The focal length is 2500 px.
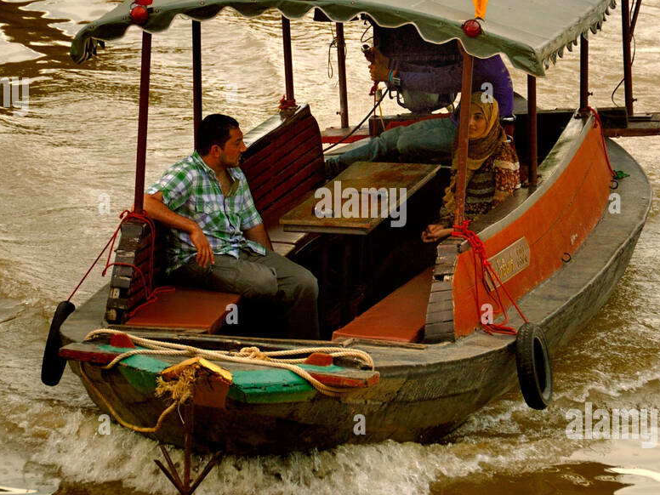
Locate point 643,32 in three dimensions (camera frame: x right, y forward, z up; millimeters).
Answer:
(3453, 27472, 2366)

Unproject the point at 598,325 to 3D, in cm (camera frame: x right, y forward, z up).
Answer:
(167, 1551, -48)

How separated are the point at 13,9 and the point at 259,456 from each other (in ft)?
55.1

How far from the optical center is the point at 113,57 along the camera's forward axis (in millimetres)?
26089

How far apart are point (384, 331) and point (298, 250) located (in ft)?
7.84

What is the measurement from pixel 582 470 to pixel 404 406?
1496 mm

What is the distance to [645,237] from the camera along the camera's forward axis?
1835 cm

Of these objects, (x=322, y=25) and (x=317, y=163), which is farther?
(x=322, y=25)

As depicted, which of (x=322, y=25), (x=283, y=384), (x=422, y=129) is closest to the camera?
(x=283, y=384)

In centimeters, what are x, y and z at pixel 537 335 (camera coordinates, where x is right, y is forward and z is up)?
(100, 1201, -42)

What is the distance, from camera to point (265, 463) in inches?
460

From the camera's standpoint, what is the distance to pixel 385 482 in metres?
11.7

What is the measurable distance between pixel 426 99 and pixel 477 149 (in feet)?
7.56

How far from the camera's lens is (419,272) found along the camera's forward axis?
15604 mm

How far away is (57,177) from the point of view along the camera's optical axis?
66.1 feet

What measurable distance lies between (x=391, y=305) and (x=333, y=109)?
10.7 m

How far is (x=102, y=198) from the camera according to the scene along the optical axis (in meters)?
19.3

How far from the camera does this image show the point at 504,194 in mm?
13575

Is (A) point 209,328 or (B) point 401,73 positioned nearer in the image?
(A) point 209,328

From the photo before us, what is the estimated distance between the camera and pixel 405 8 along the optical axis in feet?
36.7

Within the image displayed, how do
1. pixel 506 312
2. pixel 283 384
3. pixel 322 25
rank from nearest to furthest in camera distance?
pixel 283 384, pixel 506 312, pixel 322 25

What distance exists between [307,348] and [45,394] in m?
2.92

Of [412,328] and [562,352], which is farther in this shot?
[562,352]
